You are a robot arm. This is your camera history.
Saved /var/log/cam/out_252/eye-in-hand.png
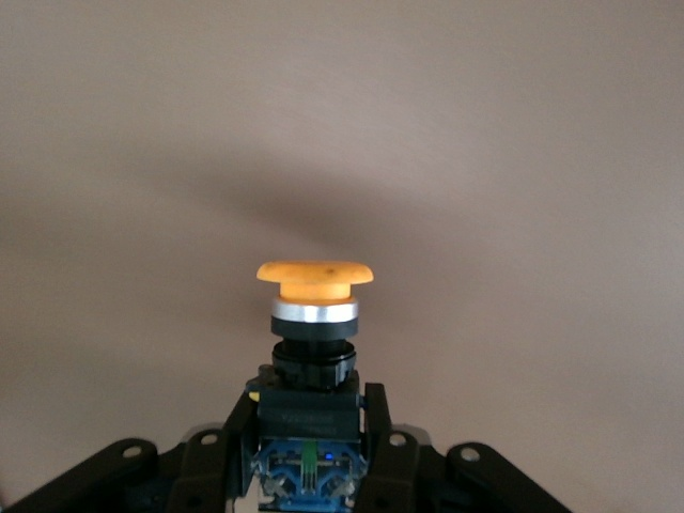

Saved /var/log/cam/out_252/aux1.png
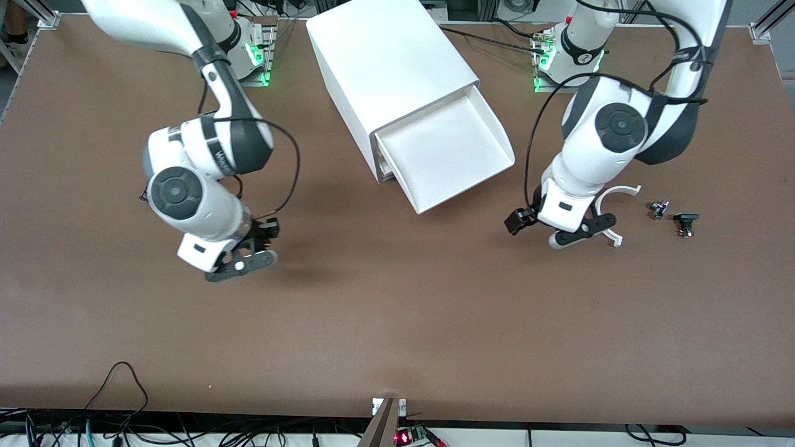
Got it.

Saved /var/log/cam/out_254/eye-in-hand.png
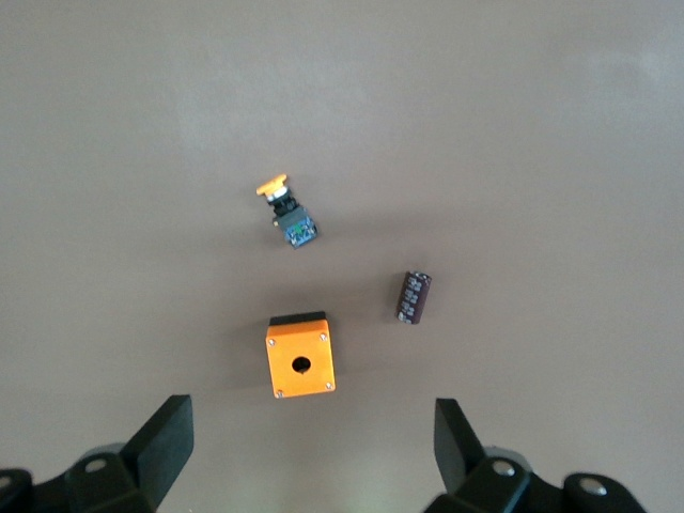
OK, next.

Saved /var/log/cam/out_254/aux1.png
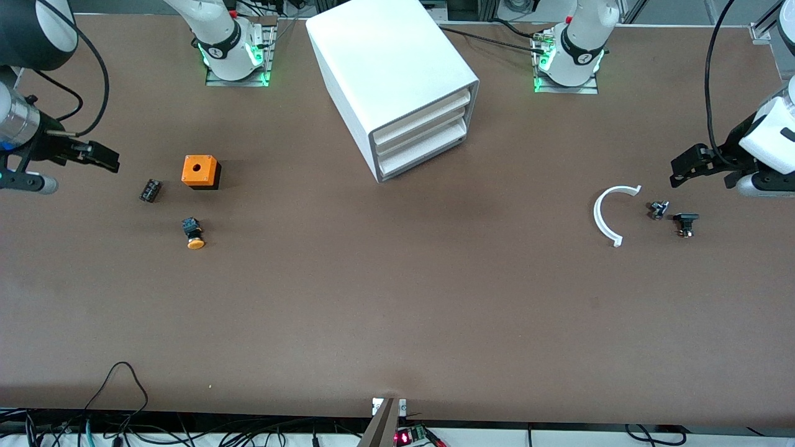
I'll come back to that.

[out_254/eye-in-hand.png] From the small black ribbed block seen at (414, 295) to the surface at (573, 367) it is 0.278m.
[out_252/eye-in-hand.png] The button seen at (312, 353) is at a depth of 0.132m.
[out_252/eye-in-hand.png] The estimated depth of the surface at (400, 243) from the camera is 0.332m.
